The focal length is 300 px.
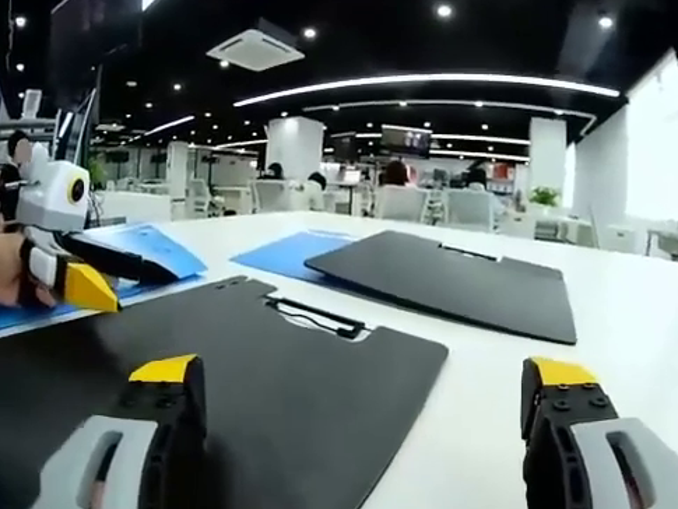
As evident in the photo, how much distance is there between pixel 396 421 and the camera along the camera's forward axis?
0.442ft

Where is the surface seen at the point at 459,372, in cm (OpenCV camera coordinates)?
(8.6, 8.9, 19.3)

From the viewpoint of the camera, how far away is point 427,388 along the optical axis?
164 millimetres

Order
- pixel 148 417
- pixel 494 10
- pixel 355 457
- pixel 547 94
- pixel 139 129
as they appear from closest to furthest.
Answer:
pixel 148 417 → pixel 355 457 → pixel 494 10 → pixel 547 94 → pixel 139 129

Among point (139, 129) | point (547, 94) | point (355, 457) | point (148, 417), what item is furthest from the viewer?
point (139, 129)

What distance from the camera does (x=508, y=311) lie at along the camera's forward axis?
0.271 metres

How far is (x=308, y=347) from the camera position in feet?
0.646

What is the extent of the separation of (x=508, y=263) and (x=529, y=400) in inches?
15.36

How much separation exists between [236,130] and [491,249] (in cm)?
598.4

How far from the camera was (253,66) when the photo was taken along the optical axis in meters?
3.343

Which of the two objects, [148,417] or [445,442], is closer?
[148,417]

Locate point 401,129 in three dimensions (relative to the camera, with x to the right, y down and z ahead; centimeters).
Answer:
(71.7, -144.0, 314.4)

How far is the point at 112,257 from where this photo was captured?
237 millimetres

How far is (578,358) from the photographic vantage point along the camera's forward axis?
18.5cm

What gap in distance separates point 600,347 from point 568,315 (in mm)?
63

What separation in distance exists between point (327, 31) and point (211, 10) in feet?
4.759

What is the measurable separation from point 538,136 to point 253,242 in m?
6.094

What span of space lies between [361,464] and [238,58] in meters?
4.158

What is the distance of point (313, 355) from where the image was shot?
0.187m

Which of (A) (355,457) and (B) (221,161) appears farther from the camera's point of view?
(B) (221,161)

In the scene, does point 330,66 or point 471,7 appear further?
point 330,66

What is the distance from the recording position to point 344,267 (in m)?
0.368

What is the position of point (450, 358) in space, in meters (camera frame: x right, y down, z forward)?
(0.086, 0.083, 0.210)
